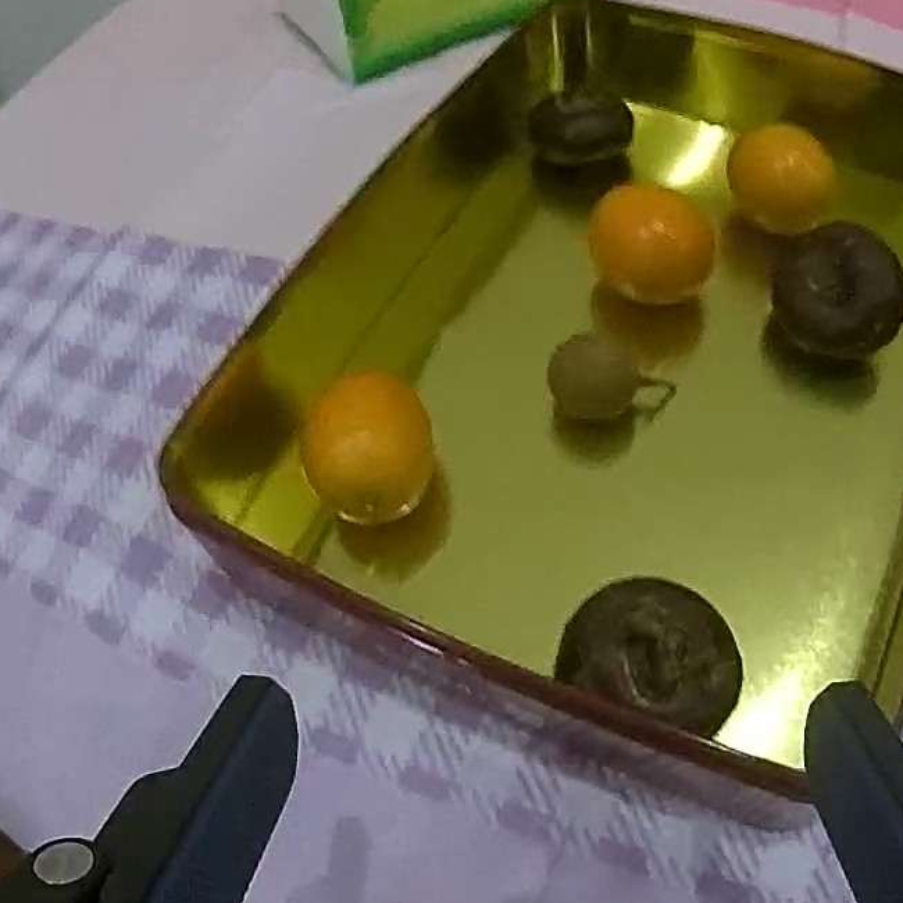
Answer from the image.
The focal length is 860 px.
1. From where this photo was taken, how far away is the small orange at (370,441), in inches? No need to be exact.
8 inches
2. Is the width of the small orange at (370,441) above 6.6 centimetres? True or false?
false
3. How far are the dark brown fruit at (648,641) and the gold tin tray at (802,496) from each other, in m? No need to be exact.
0.07 metres
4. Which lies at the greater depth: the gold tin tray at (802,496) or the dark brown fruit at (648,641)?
the gold tin tray
